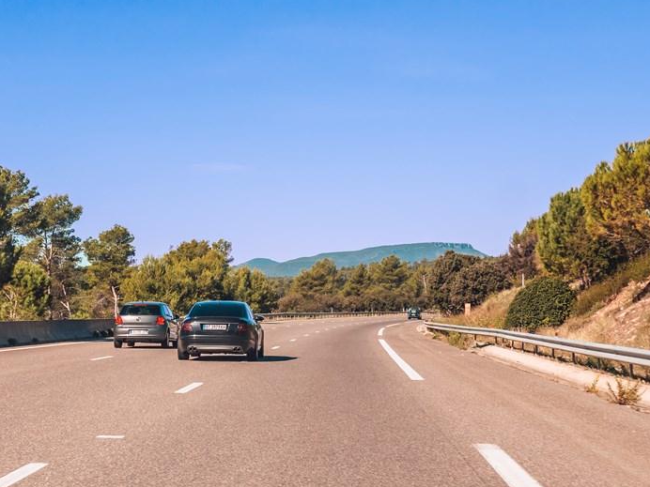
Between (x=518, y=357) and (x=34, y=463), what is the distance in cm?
1544

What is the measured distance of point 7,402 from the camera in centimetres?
1142

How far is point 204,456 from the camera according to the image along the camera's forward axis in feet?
24.7

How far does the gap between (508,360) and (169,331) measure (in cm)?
1112

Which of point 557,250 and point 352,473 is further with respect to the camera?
point 557,250

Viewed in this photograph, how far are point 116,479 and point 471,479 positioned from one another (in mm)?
2687

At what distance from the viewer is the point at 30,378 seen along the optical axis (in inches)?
592

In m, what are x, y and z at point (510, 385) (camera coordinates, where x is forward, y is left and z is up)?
(14.96, -3.18, -2.43)

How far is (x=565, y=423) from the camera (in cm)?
1004

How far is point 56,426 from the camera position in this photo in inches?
362

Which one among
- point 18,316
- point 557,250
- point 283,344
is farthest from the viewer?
point 18,316

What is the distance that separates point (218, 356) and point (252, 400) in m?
11.1

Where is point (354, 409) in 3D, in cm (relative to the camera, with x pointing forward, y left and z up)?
(1125, -38, -215)

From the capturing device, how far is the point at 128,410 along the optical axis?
35.0ft

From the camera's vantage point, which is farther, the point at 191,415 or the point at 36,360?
the point at 36,360

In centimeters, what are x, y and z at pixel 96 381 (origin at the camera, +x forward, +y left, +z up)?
(1460, 386, -233)

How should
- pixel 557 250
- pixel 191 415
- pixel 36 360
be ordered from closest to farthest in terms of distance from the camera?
pixel 191 415, pixel 36 360, pixel 557 250

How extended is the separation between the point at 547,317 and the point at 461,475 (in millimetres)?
31622

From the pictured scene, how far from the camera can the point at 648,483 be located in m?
6.64

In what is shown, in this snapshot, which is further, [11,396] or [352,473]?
[11,396]

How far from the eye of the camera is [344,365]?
20.2 meters

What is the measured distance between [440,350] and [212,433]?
19305 millimetres

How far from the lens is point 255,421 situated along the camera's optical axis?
982 centimetres
